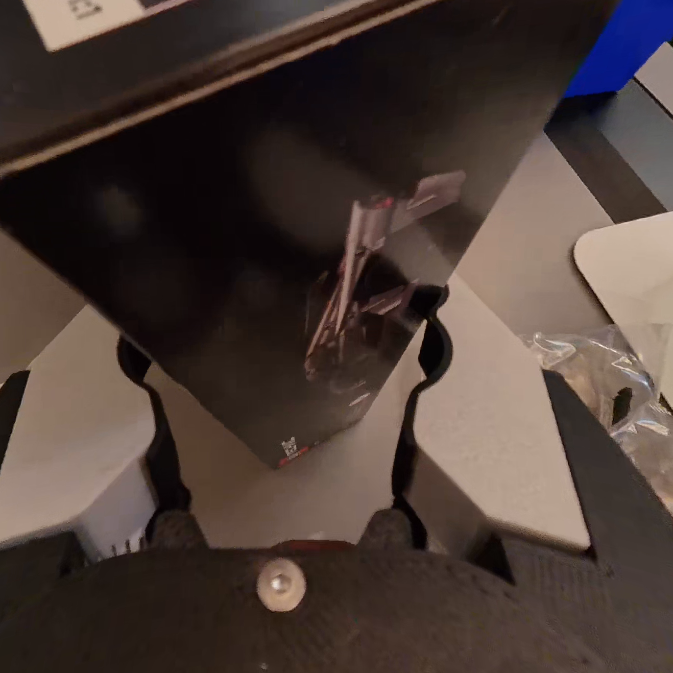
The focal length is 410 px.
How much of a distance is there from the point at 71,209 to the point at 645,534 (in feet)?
0.281

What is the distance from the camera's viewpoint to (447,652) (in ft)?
0.162

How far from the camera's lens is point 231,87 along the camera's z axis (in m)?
0.035

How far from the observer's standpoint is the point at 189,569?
0.051 m

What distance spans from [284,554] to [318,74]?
56 millimetres

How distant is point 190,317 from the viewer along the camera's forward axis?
63 mm

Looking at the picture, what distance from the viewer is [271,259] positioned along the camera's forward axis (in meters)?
0.062

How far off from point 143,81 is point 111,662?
2.28 inches

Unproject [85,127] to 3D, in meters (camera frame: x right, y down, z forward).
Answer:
(-0.022, -0.018, 0.031)

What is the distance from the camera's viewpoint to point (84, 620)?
0.046 meters

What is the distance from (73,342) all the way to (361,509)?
0.217 m

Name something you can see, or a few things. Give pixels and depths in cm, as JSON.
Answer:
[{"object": "crumpled bag", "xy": [624, 419], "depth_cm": 29.2}]

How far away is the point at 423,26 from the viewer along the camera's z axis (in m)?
0.041

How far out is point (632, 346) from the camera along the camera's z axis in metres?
0.316

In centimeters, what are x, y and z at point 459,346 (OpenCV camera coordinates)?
(2.6, 0.1, 9.8)
